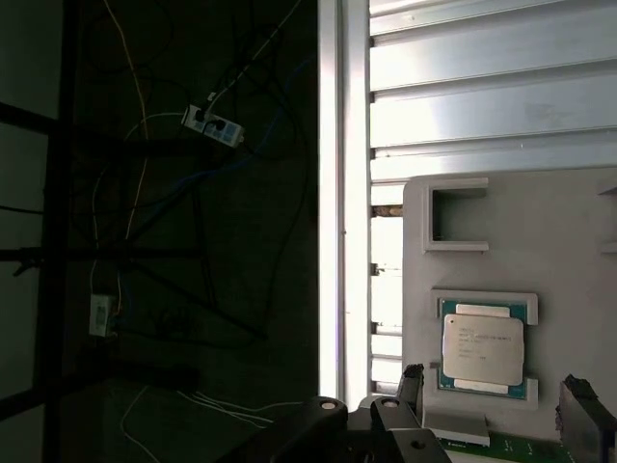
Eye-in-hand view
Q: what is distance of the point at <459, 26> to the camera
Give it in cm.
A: 22.2 cm
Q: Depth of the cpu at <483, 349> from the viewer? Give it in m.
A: 0.202 m
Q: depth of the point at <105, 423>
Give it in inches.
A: 49.9 in
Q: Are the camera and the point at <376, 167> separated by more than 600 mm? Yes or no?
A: no
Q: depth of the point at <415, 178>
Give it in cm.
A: 22.9 cm
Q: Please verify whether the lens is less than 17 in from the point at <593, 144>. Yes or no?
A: yes
